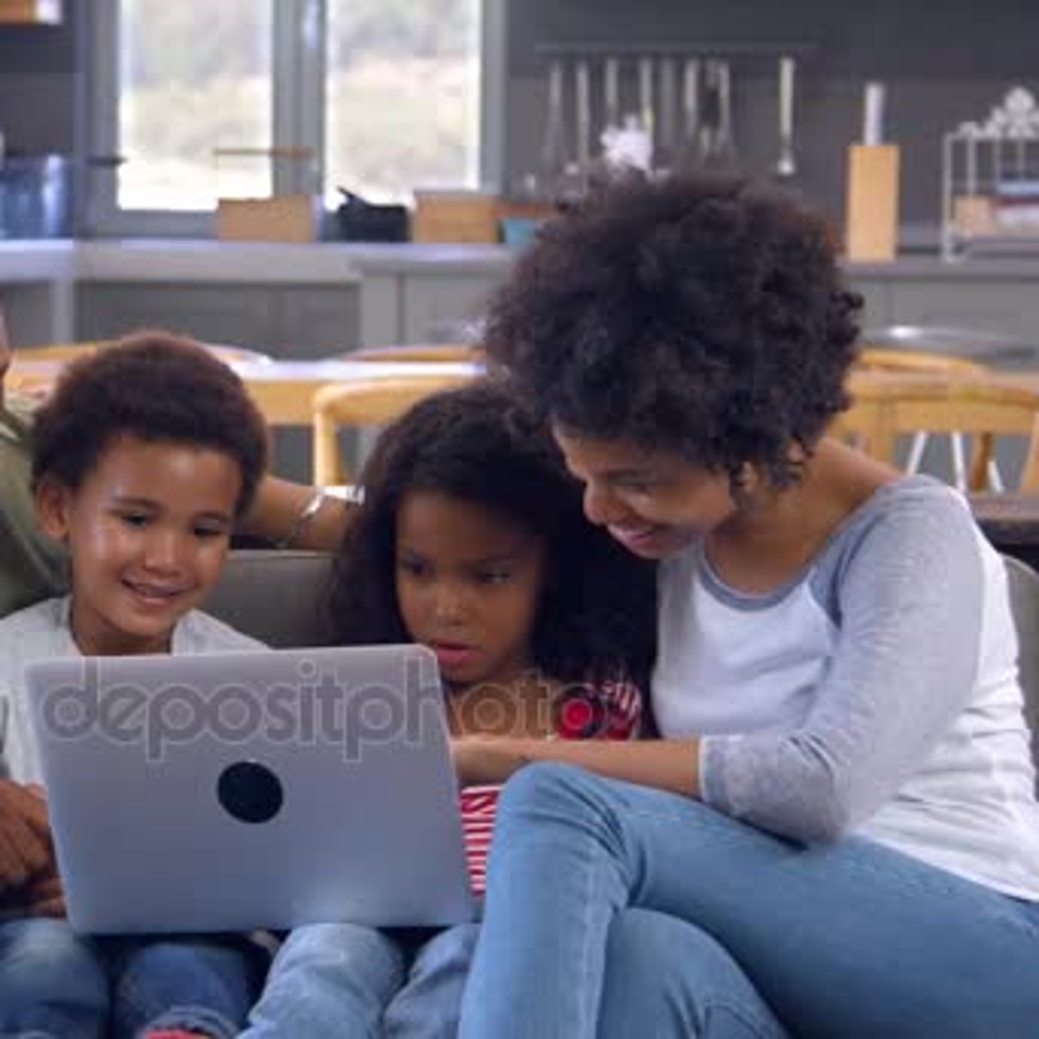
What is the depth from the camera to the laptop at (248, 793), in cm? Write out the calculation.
Opposite edges: (48, 801), (459, 784)
Actual size across the line of sight ≈ 27.9 cm
Size in pixels = sqrt((459 - 48)^2 + (801 - 784)^2) = 411 px
Focal length ≈ 2740 px
Depth = focal length * actual size / size in pixels = 2740 * 27.9 / 411 = 186.0 cm
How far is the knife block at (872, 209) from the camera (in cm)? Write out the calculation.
Opposite edges: (874, 144), (870, 262)
Actual size across the line of sight ≈ 27.5 cm
Size in pixels = sqrt((874 - 870)^2 + (262 - 144)^2) = 118 px
Depth = focal length * actual size / size in pixels = 2740 * 27.5 / 118 = 638.6 cm
